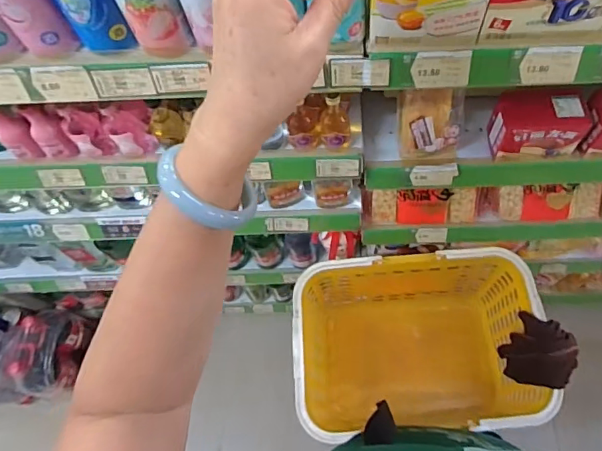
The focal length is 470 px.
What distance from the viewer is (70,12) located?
1.386ft

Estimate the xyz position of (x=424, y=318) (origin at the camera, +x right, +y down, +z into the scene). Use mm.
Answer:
(281, 200, 1056)

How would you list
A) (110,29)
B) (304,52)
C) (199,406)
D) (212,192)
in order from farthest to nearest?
(199,406) → (110,29) → (212,192) → (304,52)

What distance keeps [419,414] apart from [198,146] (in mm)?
953

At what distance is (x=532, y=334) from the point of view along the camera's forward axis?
817 millimetres

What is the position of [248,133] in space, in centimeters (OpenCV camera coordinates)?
(-2.8, -5.2, 26.0)

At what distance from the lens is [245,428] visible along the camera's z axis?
57.21 inches

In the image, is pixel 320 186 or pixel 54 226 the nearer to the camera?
pixel 320 186

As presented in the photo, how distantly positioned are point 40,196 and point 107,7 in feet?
1.669

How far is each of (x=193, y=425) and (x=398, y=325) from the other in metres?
0.710

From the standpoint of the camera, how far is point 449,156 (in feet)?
2.101

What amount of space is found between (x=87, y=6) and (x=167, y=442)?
36.2 cm

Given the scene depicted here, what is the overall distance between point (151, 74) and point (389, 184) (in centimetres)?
35.9

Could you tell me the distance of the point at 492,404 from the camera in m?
1.009

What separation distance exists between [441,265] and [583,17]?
22.37 inches

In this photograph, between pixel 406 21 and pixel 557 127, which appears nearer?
pixel 406 21

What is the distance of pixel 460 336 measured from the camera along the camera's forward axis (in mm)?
1040

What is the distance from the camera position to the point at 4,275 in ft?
4.039

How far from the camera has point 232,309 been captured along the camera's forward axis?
4.810ft

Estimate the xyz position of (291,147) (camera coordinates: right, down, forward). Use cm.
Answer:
(-1.0, -11.0, 64.5)

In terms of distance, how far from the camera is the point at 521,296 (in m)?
0.866

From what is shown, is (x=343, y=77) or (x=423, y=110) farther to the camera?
(x=423, y=110)

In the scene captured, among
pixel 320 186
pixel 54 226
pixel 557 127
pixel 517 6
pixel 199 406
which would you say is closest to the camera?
pixel 517 6
